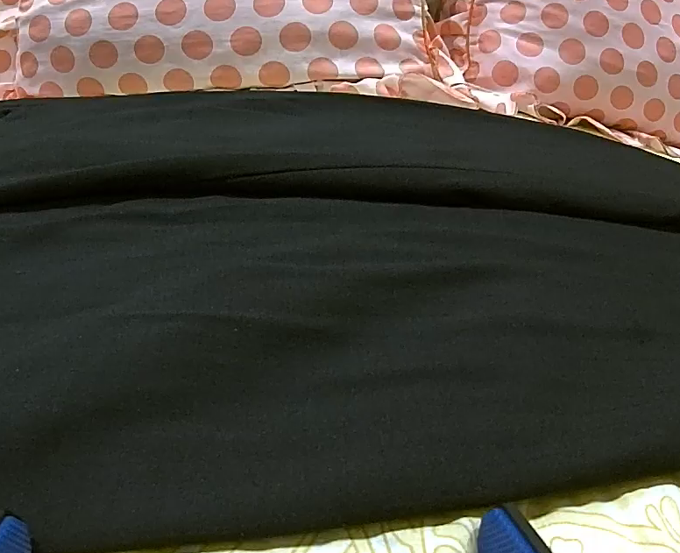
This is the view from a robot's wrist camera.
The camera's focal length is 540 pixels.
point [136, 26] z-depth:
44 centimeters
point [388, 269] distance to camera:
18 centimeters
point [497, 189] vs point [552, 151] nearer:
point [497, 189]
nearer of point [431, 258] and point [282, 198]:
point [431, 258]
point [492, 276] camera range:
19 centimeters
